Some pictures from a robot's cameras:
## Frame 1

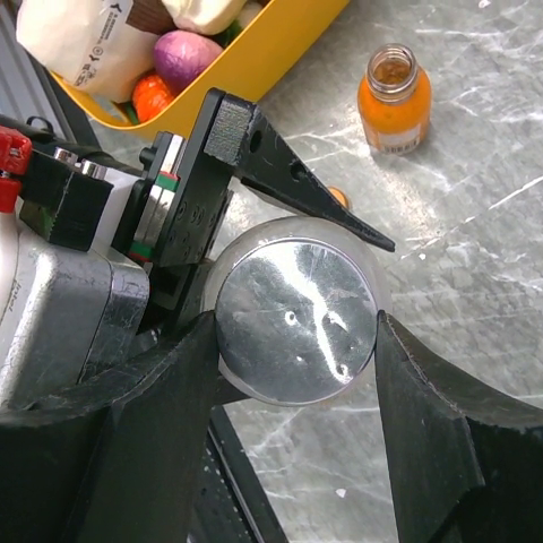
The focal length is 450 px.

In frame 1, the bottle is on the right.
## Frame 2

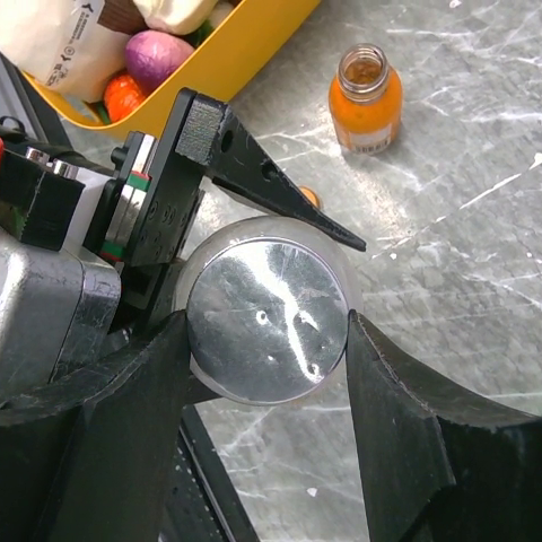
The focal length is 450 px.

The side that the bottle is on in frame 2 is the right.
